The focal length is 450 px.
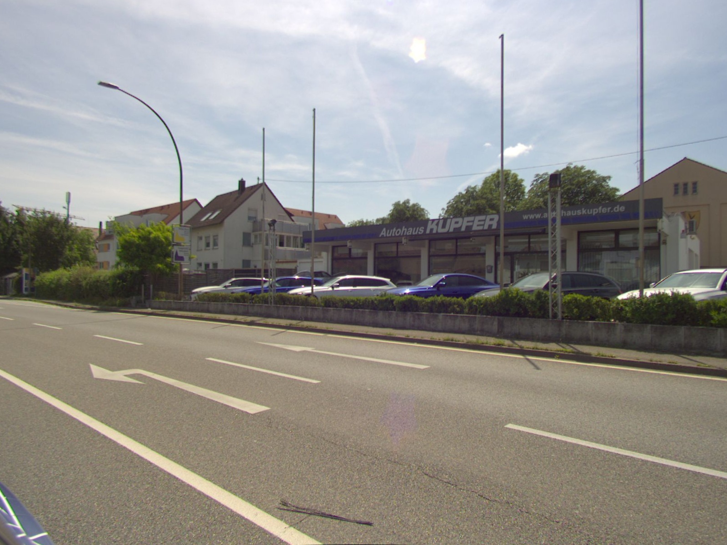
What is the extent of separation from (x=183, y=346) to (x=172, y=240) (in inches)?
649

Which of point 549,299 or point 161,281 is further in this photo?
point 161,281

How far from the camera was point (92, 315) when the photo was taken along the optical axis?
68.0 feet

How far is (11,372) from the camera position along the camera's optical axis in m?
7.44

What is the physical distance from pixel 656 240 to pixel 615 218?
3.04m

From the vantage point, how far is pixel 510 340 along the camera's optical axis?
9691 mm

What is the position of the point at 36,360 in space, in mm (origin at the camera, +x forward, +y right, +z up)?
(8530, -6172, -1625)

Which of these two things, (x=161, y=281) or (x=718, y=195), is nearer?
(x=161, y=281)

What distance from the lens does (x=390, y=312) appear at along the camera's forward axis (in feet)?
40.9

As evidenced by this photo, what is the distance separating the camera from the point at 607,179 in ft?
139

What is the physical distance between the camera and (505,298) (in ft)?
33.8

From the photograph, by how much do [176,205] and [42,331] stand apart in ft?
194

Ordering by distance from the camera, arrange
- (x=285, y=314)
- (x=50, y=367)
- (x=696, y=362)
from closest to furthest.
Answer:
(x=696, y=362)
(x=50, y=367)
(x=285, y=314)

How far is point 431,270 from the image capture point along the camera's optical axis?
26.3 meters

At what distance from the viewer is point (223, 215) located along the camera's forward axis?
47.3 m

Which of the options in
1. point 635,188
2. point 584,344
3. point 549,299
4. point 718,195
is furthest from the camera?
point 635,188

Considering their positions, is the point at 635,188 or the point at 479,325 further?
the point at 635,188

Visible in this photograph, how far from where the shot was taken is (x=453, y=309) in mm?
11544

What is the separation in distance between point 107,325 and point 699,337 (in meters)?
16.7

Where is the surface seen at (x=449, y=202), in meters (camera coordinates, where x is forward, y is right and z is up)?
(50.63, 9.61, 7.57)

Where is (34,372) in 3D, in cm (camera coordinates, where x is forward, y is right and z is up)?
(747, -544, -160)

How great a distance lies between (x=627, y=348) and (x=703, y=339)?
3.90ft

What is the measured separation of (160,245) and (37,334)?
11.5 metres
